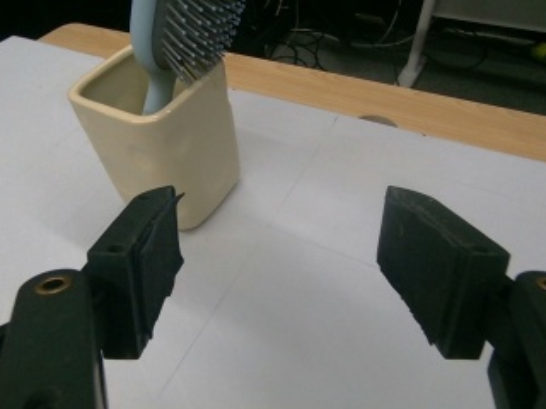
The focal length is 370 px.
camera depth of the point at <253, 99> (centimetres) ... 39
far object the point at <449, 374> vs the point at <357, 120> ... point at <357, 120>
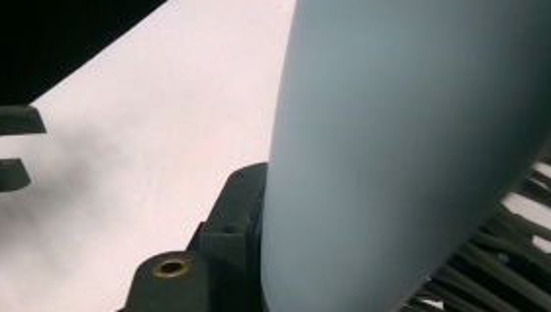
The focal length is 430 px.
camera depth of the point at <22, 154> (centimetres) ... 45
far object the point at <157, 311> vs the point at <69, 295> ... point at <69, 295>
